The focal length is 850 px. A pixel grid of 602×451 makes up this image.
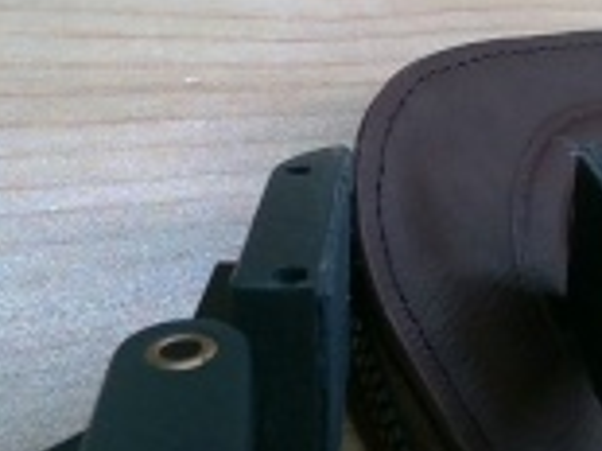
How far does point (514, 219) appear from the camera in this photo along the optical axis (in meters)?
0.10

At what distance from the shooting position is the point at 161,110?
0.13 metres

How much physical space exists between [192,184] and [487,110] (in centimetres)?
4.6

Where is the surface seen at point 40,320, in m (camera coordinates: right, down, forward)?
(-0.032, 0.012, 0.111)

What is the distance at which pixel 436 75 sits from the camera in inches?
4.58

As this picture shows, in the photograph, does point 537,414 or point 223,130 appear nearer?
point 537,414

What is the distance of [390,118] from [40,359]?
0.173ft

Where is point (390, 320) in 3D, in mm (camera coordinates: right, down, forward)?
(10, 10, 91)

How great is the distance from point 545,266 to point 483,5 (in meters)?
0.10

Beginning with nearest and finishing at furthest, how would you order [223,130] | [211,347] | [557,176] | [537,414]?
[211,347]
[537,414]
[557,176]
[223,130]

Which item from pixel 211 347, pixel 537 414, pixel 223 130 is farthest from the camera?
pixel 223 130

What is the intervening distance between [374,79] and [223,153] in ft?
0.12

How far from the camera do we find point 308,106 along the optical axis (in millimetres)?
146

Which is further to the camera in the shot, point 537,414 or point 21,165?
point 21,165

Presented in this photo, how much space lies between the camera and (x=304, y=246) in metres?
0.08

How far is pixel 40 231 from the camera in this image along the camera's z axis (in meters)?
0.12

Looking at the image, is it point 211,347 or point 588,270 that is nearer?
point 211,347

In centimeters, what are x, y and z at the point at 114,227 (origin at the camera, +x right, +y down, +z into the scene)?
(-2.6, 0.0, 12.1)

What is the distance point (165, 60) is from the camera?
13.9 cm

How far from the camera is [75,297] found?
114 mm

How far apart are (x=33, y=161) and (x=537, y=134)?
0.07 m

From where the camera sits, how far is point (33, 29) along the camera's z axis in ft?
0.43

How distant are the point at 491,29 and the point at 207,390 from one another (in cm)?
13.6
